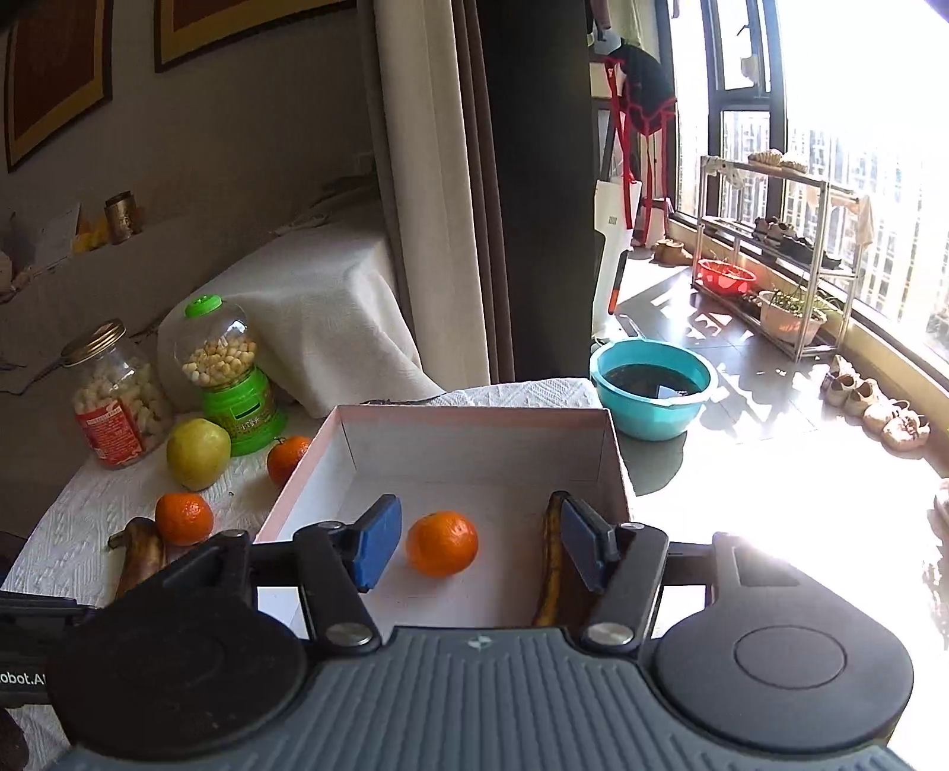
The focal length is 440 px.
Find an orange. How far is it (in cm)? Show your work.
Location: (443, 539)
Edges: (407, 555), (476, 532)
Size in pixels = sqrt((476 - 407)^2 + (555 - 532)^2) = 73 px
True size ≈ 4.2 cm
Depth = focal length * true size / size in pixels = 440 * 4.2 / 73 = 25.3 cm
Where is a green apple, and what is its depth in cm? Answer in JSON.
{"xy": [199, 445], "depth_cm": 32.6}
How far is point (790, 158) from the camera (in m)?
1.280
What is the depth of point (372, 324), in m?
0.395
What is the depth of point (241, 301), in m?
0.380
